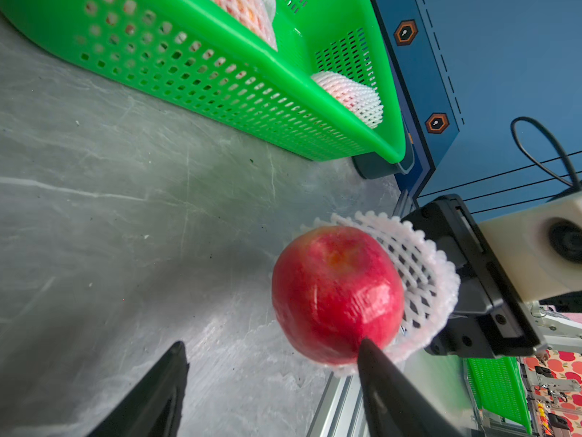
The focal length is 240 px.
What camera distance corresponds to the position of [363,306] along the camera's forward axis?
0.10m

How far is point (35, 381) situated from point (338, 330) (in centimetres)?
12.9

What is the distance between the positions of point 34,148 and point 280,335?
20.0 cm

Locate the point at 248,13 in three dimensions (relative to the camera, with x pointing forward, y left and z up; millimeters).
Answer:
(158, 28, 127)

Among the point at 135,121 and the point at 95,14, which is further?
the point at 135,121

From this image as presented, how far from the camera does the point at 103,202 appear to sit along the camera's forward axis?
13.0 cm

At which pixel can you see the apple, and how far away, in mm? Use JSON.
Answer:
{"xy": [338, 295], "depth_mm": 98}

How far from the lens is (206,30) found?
0.290ft

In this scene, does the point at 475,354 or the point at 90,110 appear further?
the point at 475,354

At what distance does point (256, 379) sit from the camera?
0.605ft

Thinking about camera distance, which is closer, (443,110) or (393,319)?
(393,319)

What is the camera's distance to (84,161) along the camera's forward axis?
12.6 centimetres

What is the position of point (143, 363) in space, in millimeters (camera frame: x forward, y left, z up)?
(130, 81, -74)

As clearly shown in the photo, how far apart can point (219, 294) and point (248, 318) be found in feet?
0.11

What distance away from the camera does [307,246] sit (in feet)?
0.37

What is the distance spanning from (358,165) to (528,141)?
386 millimetres

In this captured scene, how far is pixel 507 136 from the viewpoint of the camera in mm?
539

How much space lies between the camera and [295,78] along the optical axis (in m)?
0.12
